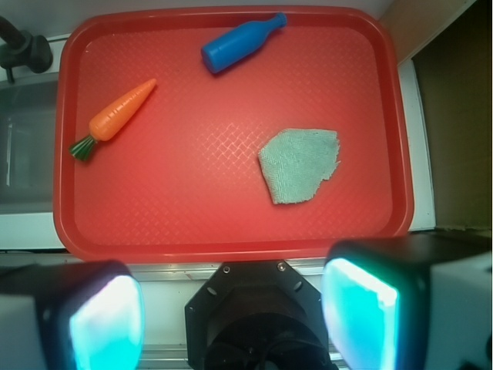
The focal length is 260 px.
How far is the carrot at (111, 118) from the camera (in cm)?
29.1
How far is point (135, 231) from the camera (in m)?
0.282
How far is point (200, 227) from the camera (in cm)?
28.5
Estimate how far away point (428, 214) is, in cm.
30.5
